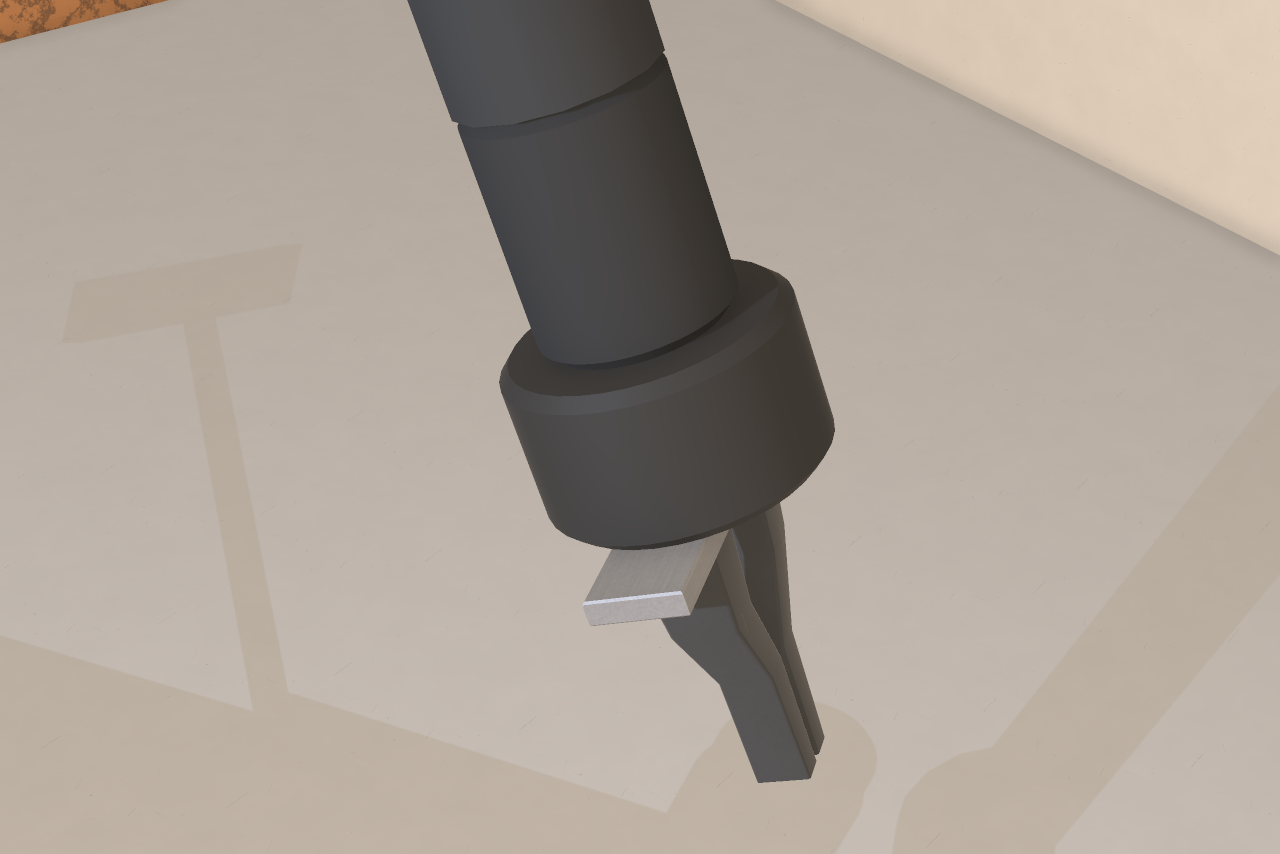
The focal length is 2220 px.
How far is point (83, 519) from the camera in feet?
9.125

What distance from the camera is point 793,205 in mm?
3495

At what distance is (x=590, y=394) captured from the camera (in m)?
0.446

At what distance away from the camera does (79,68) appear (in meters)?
3.870

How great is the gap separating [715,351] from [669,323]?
11 mm

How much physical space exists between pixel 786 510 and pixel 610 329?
2.385 m

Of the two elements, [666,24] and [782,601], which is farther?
[666,24]

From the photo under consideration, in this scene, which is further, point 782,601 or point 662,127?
point 782,601

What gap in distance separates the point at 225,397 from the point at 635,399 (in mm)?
2635

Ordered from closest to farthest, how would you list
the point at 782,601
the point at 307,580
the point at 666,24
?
the point at 782,601, the point at 307,580, the point at 666,24

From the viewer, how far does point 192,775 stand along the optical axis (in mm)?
2401

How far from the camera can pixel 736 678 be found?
0.496m

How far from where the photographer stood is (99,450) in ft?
9.538

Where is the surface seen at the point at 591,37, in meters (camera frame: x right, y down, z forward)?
(-0.009, -0.074, 0.422)

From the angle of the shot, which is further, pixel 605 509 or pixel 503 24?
pixel 605 509

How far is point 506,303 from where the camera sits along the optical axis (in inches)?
127.29

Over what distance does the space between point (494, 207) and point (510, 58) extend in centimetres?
3.6

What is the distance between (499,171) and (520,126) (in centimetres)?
1.1

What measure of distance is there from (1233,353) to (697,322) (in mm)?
2826

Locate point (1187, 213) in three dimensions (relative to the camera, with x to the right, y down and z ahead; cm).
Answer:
(86.2, -33.6, 349.3)

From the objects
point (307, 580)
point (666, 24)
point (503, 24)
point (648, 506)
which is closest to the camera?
point (503, 24)

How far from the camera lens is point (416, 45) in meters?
3.971

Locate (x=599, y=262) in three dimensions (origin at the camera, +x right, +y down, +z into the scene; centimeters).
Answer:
(-0.8, -3.3, 44.0)
